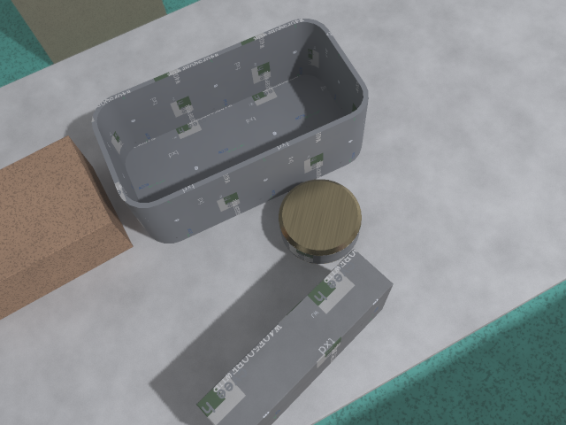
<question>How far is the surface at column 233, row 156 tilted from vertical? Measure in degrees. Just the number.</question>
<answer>90</answer>
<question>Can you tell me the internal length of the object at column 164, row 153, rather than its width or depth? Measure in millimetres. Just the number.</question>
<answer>253</answer>
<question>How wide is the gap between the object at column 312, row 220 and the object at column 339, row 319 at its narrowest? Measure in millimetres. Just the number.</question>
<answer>22</answer>
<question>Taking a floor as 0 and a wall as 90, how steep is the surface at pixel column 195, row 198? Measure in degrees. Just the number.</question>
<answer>90</answer>
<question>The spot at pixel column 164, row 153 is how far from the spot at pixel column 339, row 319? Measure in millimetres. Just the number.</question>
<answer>298</answer>
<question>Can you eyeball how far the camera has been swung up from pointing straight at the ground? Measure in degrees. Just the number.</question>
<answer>24</answer>
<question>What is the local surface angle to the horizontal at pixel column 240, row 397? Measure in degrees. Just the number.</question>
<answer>0</answer>
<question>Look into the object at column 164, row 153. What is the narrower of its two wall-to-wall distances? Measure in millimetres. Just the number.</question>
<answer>127</answer>
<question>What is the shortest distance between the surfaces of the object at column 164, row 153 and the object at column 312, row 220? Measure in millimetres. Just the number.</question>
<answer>11</answer>
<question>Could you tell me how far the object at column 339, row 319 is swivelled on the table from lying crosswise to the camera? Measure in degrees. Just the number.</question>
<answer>44</answer>
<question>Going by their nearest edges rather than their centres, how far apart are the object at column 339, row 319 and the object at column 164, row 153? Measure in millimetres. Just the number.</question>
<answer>118</answer>
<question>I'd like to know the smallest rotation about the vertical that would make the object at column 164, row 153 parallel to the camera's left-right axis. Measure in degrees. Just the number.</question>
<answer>26</answer>
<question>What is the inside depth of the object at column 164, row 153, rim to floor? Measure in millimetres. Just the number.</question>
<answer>89</answer>
